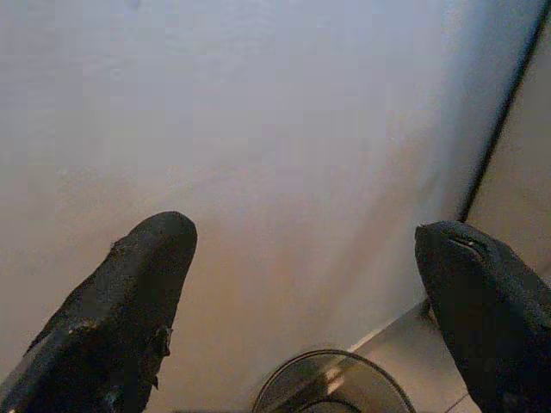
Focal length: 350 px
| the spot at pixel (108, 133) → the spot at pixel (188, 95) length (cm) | 5.0 |
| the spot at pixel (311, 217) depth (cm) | 36.7 |
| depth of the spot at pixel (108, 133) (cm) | 19.4 |
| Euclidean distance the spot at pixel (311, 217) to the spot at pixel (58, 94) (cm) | 25.1 |
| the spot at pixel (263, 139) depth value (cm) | 26.2 |
